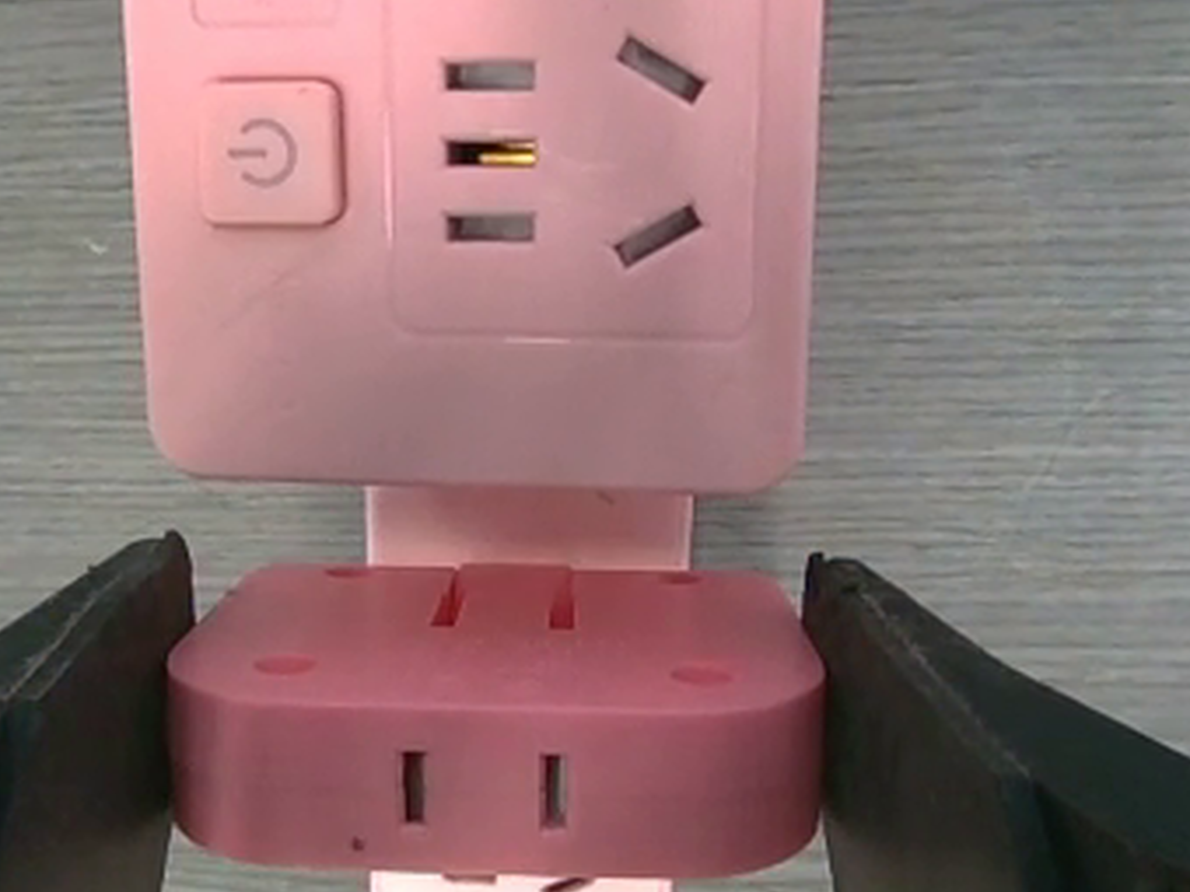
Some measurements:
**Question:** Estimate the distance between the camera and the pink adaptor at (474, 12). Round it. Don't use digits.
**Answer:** twelve centimetres

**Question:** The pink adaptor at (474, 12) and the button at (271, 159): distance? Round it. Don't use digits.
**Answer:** two centimetres

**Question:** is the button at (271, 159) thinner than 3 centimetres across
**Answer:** yep

